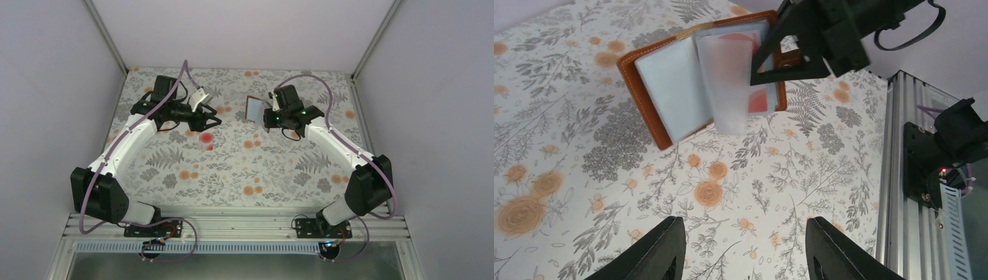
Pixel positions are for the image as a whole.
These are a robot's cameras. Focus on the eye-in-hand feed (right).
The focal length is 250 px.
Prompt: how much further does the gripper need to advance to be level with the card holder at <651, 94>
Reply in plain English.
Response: Ignoring sideways offset, the card holder at <651, 94> is ahead of the fingertips along the gripper's axis by 0.145 meters.

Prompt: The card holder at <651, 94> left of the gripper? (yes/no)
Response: yes

